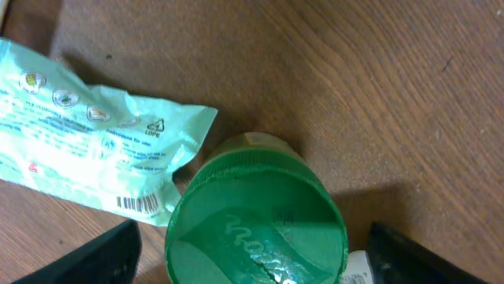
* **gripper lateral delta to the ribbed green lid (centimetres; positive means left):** -0.3
